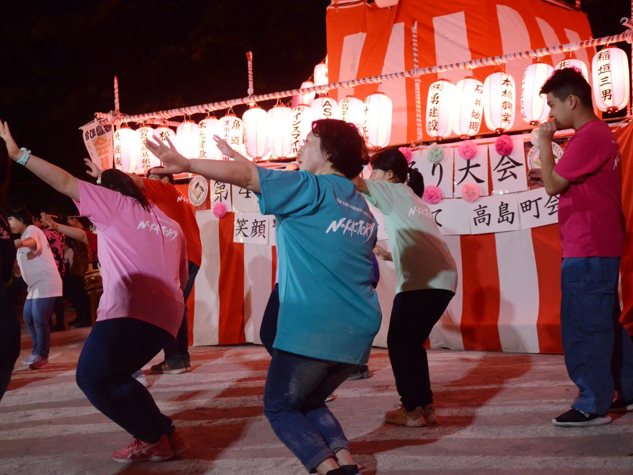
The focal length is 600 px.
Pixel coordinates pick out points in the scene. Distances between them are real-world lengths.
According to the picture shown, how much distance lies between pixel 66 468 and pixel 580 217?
3381 mm

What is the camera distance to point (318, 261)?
8.21 feet

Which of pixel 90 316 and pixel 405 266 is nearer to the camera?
pixel 405 266

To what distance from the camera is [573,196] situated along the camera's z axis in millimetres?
3678

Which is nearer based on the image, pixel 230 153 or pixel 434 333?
pixel 230 153

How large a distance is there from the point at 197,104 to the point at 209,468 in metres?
15.8

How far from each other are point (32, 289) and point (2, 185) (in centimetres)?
515

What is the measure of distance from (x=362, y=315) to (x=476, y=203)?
466 centimetres

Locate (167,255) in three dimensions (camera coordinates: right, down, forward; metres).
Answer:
(-0.92, 0.11, 3.73)

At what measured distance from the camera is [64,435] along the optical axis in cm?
414

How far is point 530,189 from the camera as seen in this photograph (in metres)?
6.55

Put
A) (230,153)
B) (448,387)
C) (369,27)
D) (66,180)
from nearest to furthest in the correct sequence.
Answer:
(230,153), (66,180), (448,387), (369,27)

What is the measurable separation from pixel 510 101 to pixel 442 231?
1668mm

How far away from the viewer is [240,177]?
7.65 ft

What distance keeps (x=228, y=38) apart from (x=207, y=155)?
30.3ft

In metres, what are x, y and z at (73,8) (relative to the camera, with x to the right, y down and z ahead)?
(-7.09, -6.69, 17.56)

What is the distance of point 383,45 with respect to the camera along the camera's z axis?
29.1 ft

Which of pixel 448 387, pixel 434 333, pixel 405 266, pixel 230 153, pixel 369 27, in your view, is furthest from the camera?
pixel 369 27

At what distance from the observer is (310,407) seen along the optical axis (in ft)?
8.79

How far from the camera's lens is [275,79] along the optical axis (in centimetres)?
1787

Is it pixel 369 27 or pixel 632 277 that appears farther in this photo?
pixel 369 27

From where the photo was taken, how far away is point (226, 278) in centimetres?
820

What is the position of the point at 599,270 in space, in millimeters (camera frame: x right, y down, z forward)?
(1697, 199, 3578)
